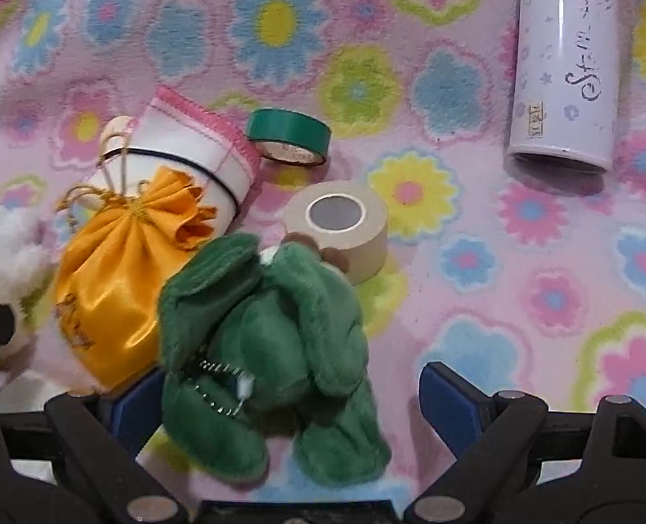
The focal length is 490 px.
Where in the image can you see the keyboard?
Not found.
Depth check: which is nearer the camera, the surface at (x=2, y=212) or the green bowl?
No green bowl in this image.
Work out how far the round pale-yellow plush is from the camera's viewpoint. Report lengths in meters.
No round pale-yellow plush in this image.
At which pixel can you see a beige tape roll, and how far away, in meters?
(x=339, y=230), 0.213 meters
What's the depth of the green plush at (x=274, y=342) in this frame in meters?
0.135
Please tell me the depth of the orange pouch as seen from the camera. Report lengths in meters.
0.166
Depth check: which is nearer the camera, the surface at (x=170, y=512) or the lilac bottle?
surface at (x=170, y=512)
